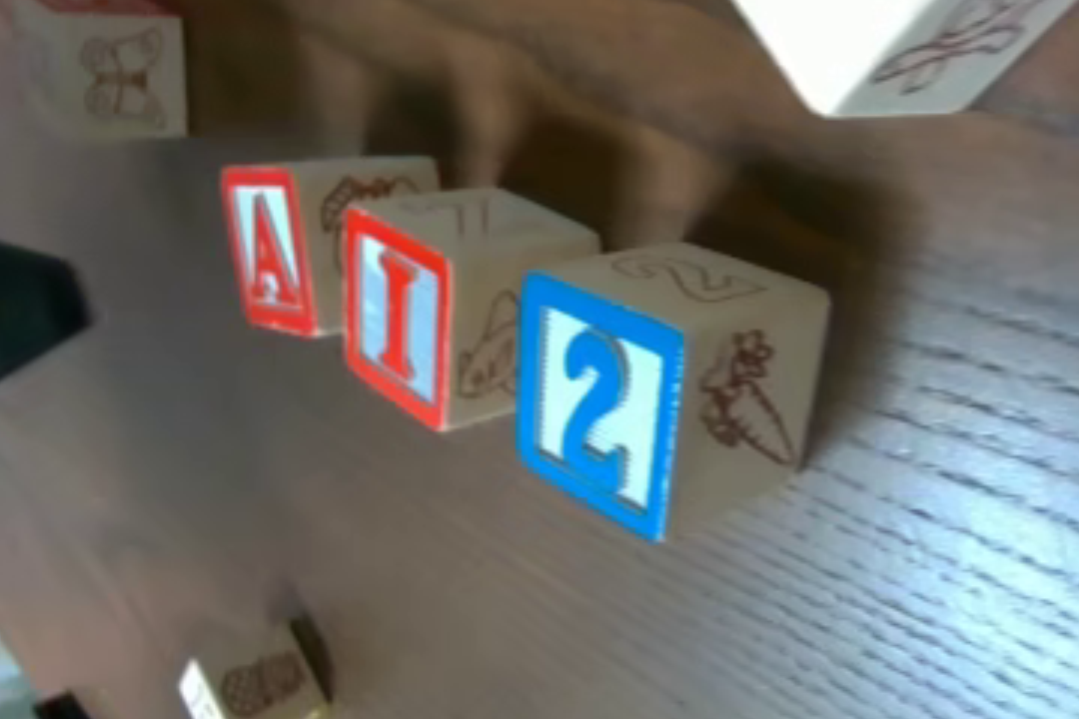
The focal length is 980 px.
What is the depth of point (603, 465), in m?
0.123
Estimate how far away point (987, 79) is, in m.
0.103
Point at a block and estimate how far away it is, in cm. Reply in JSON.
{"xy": [672, 337], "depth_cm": 10.9}
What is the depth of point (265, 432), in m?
0.273
